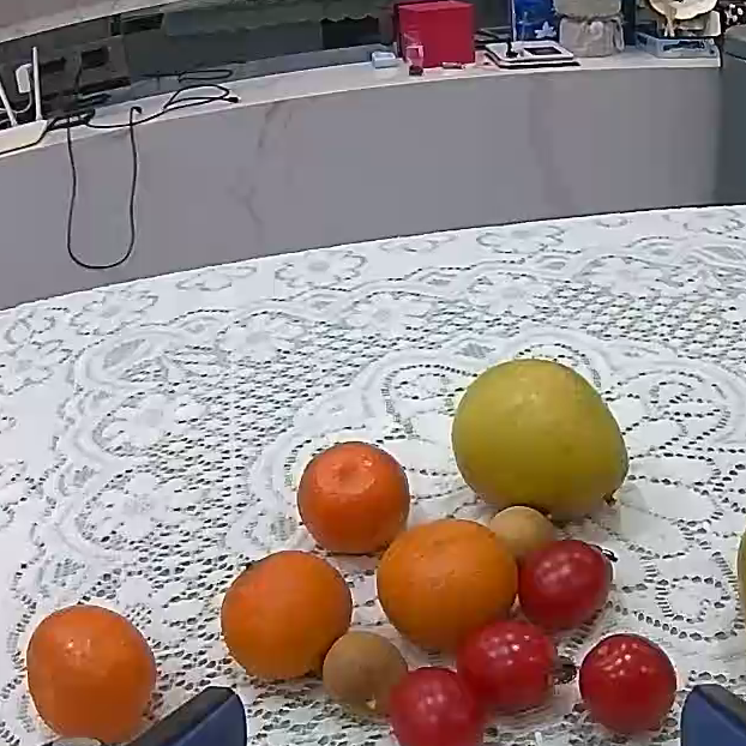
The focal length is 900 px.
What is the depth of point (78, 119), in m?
1.505
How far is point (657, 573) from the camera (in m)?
0.338
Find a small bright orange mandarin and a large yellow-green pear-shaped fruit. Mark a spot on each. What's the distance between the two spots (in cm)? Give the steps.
Small bright orange mandarin: at (353, 495), depth: about 33.6 cm
Large yellow-green pear-shaped fruit: at (533, 437), depth: about 33.1 cm
Difference in the image plane: about 7.1 cm
Depth difference = 33.6 - 33.1 = 0.5 cm
Total distance = sqrt(difference in the image plane^2 + depth difference^2) = sqrt(7.1^2 + 0.5^2) = 7.1 cm
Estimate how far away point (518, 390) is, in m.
0.336
